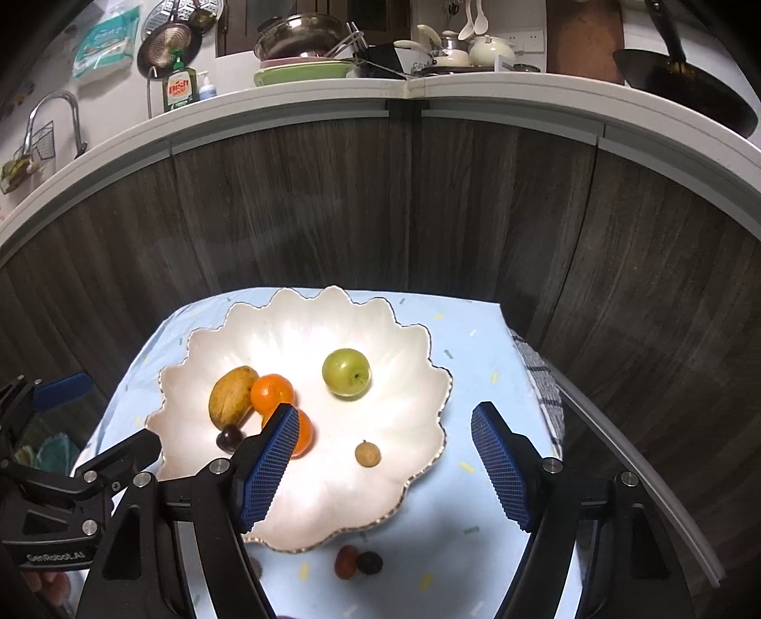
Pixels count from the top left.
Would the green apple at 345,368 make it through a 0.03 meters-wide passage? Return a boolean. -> false
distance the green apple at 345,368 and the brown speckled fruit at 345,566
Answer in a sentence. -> Between the green apple at 345,368 and the brown speckled fruit at 345,566, the distance is 18.0 centimeters.
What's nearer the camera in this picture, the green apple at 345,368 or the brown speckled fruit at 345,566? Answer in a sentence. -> Depth-wise, of the green apple at 345,368 and the brown speckled fruit at 345,566, the nearer is the brown speckled fruit.
